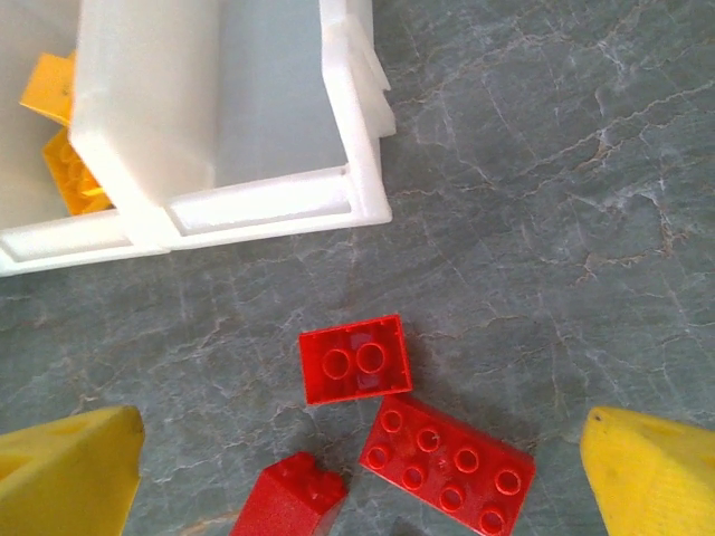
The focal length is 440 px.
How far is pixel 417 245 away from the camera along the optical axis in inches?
8.33

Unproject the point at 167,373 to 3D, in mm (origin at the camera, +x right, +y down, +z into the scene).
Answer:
(-111, 62, 246)

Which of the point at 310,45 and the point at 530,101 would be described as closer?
the point at 530,101

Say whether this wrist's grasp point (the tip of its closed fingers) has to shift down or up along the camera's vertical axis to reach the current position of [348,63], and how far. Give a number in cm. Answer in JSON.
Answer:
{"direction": "up", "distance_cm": 10.5}

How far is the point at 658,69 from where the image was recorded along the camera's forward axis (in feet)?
0.622

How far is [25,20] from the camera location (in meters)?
0.279

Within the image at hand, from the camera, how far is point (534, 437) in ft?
0.590

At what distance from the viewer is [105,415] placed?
84 millimetres

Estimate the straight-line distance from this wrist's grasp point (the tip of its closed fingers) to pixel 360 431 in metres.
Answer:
0.119

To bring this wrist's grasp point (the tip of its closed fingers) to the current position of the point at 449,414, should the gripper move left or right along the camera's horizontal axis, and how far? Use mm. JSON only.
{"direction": "right", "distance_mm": 38}

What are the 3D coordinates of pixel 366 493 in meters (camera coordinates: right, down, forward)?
(0.002, 0.104, 0.198)

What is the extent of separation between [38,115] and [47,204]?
5.9 cm

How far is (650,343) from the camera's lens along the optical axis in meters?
0.172

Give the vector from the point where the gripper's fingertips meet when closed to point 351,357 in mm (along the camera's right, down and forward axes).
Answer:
(-5, 6, 97)

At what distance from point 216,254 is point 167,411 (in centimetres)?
9.2

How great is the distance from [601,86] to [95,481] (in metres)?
0.230

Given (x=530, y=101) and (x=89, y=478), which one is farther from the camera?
(x=530, y=101)

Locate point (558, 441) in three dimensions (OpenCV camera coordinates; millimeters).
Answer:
(80, 72, 177)

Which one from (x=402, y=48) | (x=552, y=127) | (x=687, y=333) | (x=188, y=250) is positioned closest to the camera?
(x=687, y=333)

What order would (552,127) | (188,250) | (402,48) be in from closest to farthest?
(552,127) < (402,48) < (188,250)

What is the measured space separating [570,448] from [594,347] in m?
0.042

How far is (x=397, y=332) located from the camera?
186 mm

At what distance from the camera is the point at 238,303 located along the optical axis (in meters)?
0.239

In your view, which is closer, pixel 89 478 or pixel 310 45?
pixel 89 478

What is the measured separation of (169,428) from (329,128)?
7.34 inches

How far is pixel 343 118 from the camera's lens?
0.162 m

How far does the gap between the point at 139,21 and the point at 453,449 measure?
0.241 meters
